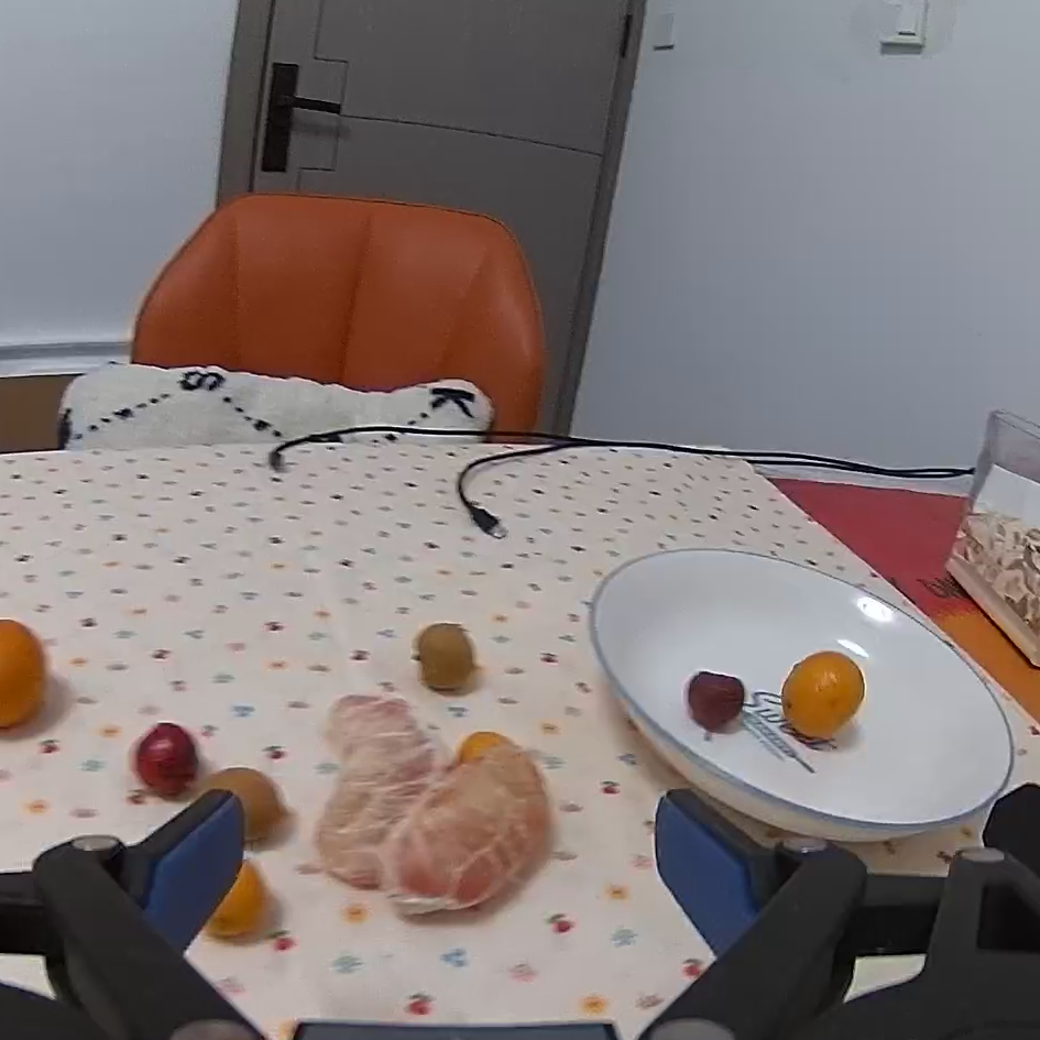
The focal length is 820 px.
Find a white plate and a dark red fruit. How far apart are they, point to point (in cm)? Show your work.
White plate: at (923, 755), depth ≈ 33.5 cm
Dark red fruit: at (165, 759), depth ≈ 26.6 cm
Offset in the image plane ≈ 31.9 cm
Depth offset = 33.5 − 26.6 = 6.9 cm
Straight-line distance = √(offset in the image plane² + depth offset²) = √(31.9² + 6.9²) = 32.6 cm
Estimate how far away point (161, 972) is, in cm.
6.9
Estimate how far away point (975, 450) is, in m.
0.913
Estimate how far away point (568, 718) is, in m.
0.346
